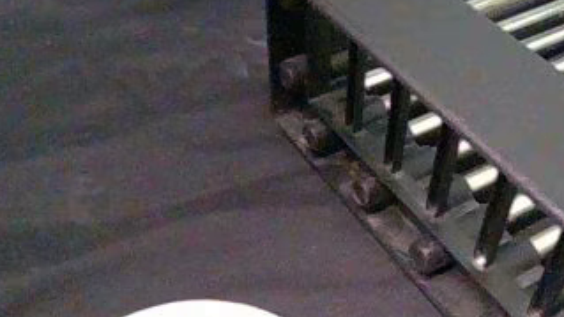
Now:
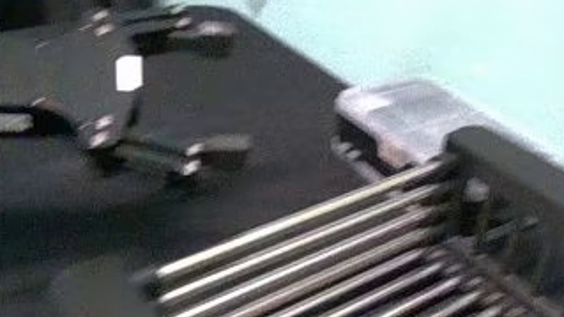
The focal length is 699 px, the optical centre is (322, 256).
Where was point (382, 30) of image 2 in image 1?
out of view
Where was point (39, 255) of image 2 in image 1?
out of view
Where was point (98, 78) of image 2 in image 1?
out of view
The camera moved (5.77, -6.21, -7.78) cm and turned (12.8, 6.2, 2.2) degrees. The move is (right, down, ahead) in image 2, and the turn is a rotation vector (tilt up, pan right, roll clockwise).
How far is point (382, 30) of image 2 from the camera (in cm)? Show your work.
Match in image 1: out of view, so can't triangulate
Depth ≈ 63.0 cm
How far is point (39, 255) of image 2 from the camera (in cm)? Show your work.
Match in image 1: out of view, so can't triangulate
Depth ≈ 44.2 cm
